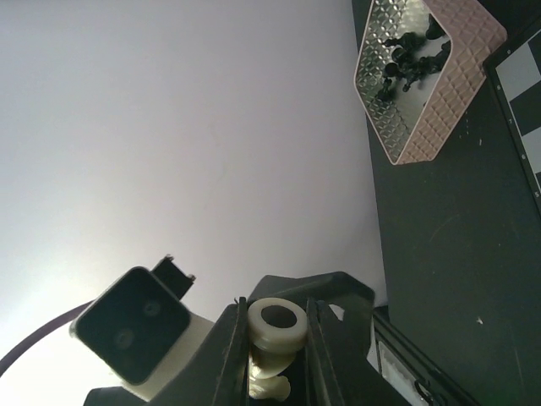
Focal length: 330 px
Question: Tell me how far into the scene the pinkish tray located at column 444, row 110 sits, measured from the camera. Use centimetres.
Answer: 33.7

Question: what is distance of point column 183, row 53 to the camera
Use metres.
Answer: 0.624

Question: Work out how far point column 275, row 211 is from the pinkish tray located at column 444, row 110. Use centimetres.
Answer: 38.0

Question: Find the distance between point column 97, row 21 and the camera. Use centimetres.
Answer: 60.6

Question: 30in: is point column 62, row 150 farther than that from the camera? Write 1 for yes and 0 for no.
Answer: 0

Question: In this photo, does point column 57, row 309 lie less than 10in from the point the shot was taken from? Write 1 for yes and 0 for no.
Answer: 0

